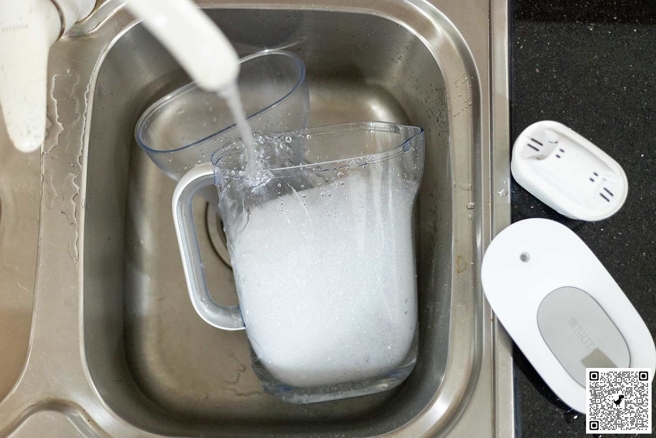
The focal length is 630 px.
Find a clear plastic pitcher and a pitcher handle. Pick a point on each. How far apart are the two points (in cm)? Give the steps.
Clear plastic pitcher: at (316, 256), depth ≈ 51.7 cm
Pitcher handle: at (194, 251), depth ≈ 55.0 cm
Offset in the image plane ≈ 10.7 cm
Depth offset = 55.0 - 51.7 = 3.3 cm
Straight-line distance = √(offset in the image plane² + depth offset²) = √(10.7² + 3.3²) = 11.2 cm
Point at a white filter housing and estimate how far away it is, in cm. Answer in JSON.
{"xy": [568, 171], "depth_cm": 51.3}
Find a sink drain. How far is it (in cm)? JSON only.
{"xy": [217, 235], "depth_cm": 67.1}
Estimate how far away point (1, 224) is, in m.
0.58
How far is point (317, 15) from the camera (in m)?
0.60
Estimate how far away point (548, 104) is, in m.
0.55
